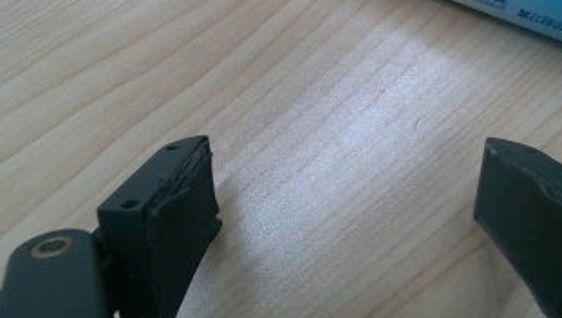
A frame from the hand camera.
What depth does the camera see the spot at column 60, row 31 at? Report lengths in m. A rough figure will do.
0.14
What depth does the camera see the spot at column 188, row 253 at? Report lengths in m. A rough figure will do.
0.08
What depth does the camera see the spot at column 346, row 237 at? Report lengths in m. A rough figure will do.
0.11
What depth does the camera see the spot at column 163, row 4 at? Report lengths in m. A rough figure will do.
0.14
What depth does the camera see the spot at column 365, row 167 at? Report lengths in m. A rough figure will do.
0.11
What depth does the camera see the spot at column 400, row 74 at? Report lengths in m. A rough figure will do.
0.12
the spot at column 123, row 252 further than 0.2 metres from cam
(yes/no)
No
